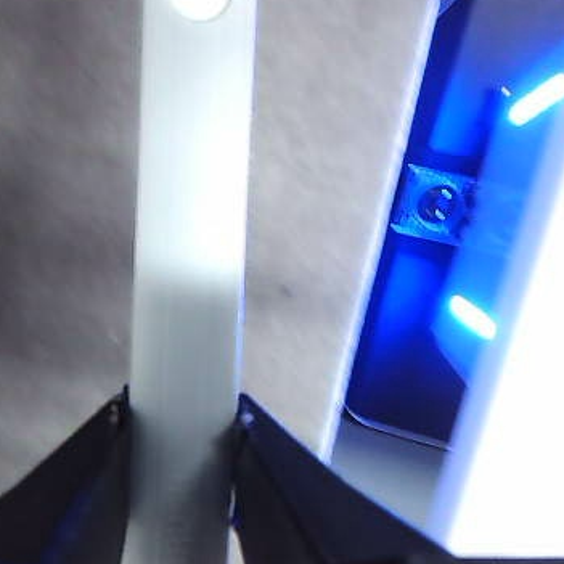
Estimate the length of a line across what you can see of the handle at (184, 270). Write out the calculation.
True size ~ 1.7 cm
Opposite edges: (136, 269), (244, 273)
Size in pixels = sqrt((244 - 136)**2 + (273 - 269)**2) = 108 px
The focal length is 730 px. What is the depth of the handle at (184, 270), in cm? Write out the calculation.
Depth = focal length * true size / size in pixels = 730 * 1.7 / 108 = 11.5 cm
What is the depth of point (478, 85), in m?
0.85
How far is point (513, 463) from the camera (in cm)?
21.7
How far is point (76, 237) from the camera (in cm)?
21.7
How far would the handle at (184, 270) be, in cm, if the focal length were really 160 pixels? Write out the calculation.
Depth = focal length * true size / size in pixels = 160 * 1.7 / 108 = 2.5 cm
